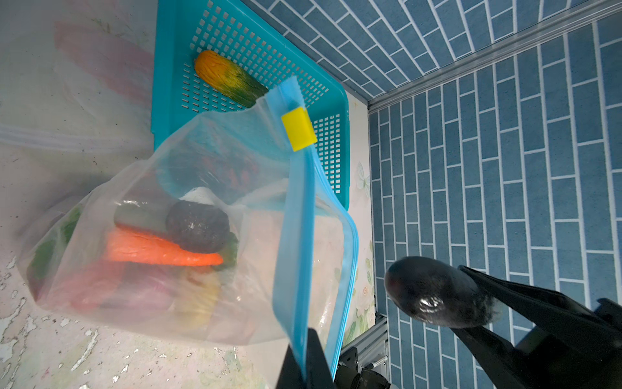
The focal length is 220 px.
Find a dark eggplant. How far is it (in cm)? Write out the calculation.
Position in the image: (437, 296)
Opposite edges: (428, 323), (453, 267)
Size in pixels = sqrt((453 - 428)^2 + (323 - 267)^2) = 61 px
Physical size: about 3.8 cm
Depth = focal length * physical size / size in pixels = 220 * 3.8 / 61 = 13.7 cm
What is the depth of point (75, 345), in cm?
24.9
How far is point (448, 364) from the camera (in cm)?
65.4
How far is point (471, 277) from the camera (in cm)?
16.0
